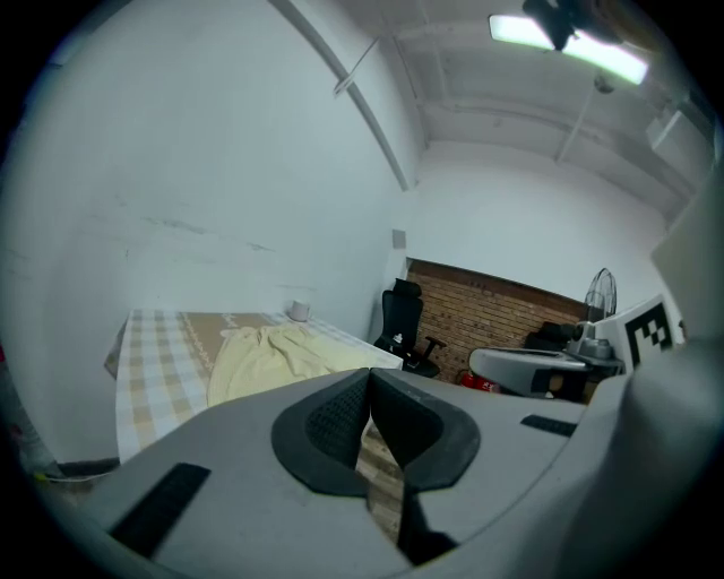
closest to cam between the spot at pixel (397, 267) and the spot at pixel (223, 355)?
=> spot at pixel (223, 355)
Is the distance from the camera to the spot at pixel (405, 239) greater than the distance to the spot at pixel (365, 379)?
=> Yes.
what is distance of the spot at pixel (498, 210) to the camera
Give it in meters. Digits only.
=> 1.40
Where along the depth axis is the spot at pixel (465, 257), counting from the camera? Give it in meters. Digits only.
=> 1.53
